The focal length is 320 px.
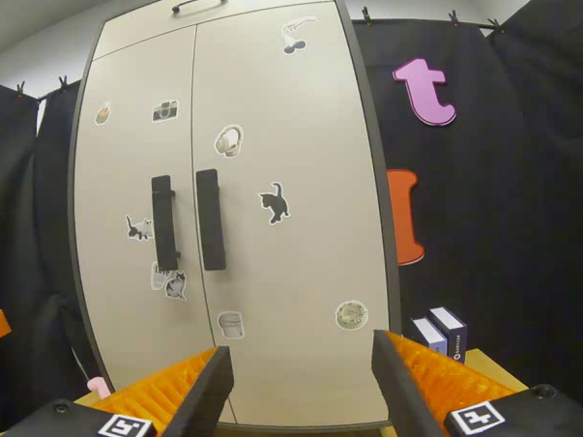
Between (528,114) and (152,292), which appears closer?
(152,292)

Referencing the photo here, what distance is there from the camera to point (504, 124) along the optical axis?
0.845 m

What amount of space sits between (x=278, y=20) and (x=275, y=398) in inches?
27.93

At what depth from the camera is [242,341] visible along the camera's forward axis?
0.418 metres

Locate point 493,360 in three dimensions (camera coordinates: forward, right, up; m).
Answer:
(0.842, 0.737, -0.593)

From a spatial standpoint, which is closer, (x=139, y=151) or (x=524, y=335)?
(x=139, y=151)

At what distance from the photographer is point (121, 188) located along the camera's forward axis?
1.506ft

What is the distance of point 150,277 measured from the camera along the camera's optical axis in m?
0.445

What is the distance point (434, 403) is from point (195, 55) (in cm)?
58.1

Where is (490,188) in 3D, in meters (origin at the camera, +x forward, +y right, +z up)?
(0.857, 0.651, 0.110)

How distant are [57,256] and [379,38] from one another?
159.1cm

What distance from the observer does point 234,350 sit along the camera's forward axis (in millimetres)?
420

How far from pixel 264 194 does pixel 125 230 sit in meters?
0.246

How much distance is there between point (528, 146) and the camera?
0.820 m

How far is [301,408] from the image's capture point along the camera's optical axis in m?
0.403

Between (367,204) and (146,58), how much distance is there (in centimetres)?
50.3

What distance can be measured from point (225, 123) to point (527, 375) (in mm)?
1390

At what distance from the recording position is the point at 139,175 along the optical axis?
0.453 meters

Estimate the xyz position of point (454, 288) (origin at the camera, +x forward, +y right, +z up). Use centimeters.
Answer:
(87.6, 52.6, -25.9)

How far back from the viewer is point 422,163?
902mm

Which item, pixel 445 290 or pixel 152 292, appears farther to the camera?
pixel 445 290
